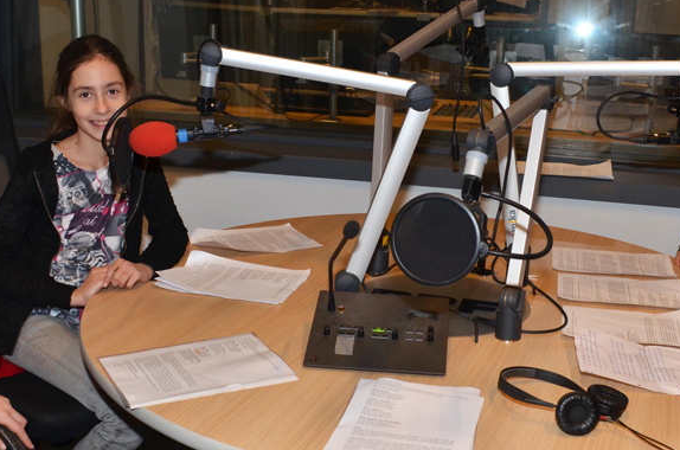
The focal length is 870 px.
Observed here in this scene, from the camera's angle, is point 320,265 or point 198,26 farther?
point 198,26

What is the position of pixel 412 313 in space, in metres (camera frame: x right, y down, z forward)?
(0.13, 0.16, 1.54)

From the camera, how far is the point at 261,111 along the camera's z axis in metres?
3.24

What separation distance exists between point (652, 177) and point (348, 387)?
1.82 meters

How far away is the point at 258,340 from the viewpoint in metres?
1.52

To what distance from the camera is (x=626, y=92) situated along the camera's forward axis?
293 centimetres

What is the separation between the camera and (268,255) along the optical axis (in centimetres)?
201

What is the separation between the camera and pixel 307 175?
294 centimetres

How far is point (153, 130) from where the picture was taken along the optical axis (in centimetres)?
143

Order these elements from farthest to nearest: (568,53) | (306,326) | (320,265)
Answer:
(568,53), (320,265), (306,326)

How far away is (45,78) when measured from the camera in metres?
3.31

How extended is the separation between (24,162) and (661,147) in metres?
2.04

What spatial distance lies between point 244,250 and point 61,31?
170cm

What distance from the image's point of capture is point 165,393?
1.31m

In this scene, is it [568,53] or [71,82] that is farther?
[568,53]

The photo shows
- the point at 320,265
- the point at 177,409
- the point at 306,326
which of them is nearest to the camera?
the point at 177,409

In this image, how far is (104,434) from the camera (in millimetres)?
1810

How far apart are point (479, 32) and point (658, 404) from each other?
0.94m

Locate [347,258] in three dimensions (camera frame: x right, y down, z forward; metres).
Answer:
(0.02, 0.08, 2.06)

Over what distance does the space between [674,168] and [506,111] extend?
1.72 meters

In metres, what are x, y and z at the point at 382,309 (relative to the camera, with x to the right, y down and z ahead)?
(0.08, 0.15, 1.56)

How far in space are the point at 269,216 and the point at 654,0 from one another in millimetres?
1467
